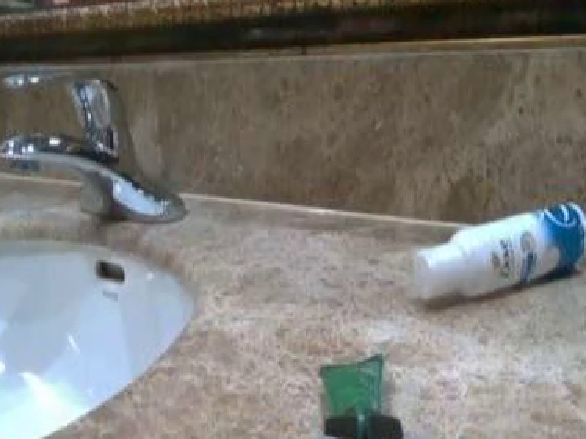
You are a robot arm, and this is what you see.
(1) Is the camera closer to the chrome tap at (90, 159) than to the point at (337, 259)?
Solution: No
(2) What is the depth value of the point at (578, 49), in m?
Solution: ~0.407 metres
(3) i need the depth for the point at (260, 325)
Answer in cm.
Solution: ~36.1 centimetres
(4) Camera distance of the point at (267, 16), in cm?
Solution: ~54.6 centimetres
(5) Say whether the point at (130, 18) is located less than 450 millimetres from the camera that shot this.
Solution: No
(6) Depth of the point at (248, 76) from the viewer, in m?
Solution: ~0.578 metres
